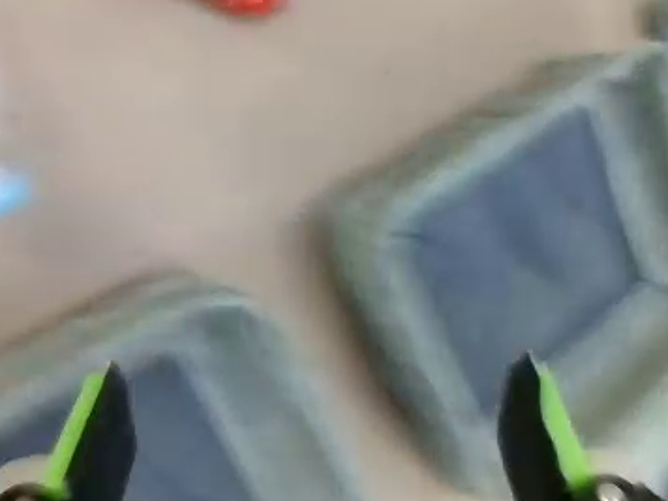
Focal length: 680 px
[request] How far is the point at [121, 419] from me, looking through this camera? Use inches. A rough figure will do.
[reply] roughly 5 in
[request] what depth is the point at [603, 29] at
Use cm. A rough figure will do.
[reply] roughly 51 cm
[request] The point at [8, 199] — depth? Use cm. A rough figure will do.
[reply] roughly 32 cm
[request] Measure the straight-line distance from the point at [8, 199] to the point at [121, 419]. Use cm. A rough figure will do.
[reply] roughly 23 cm
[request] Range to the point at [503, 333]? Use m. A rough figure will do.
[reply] roughly 0.46 m
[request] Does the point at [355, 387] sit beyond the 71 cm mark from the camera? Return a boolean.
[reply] false
